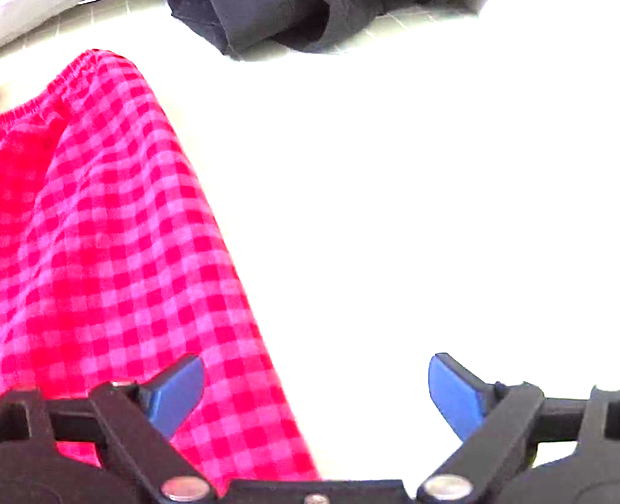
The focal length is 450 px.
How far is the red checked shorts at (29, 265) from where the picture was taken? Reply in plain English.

That's 204 millimeters.

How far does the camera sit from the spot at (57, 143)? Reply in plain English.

Roughly 247 millimeters.

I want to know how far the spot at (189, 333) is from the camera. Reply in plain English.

Estimated at 188 millimeters.

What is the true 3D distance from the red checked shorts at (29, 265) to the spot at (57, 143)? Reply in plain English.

The distance is about 87 millimeters.

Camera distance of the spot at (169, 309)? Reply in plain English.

The spot at (169, 309) sits about 195 millimeters away.

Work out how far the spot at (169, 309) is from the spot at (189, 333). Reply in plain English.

It comes to 16 millimeters.

